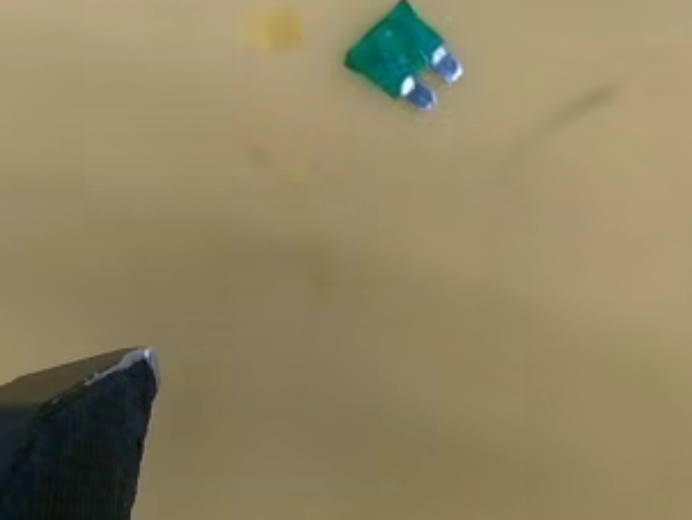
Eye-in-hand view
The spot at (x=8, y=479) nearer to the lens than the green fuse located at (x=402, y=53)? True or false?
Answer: True.
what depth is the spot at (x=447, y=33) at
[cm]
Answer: Approximately 18.8 cm.
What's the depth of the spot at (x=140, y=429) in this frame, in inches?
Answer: Maybe 3.9 in.
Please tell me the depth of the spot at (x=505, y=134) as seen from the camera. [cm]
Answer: Depth: 17.9 cm.
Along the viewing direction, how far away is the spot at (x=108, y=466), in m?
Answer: I'd say 0.087 m.
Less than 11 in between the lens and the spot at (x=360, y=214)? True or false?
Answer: True.
